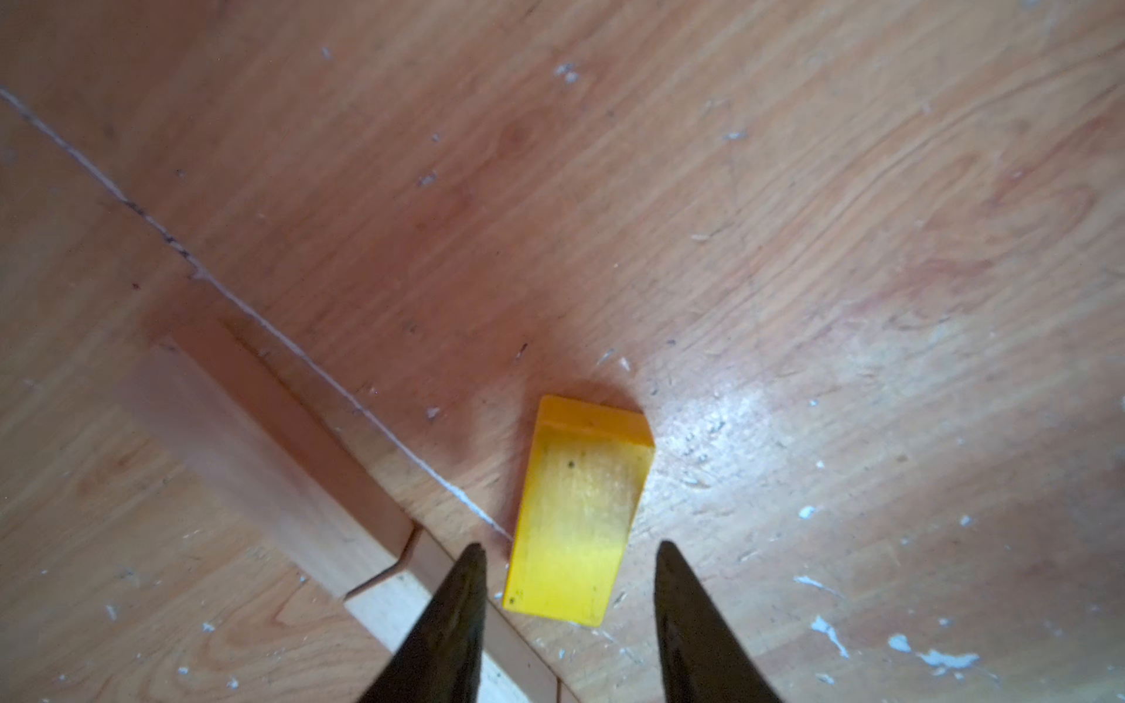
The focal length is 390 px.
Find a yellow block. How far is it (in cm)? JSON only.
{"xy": [579, 512], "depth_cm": 10.0}
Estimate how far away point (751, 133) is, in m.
0.084
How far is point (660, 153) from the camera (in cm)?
8.6
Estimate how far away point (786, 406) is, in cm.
10.5
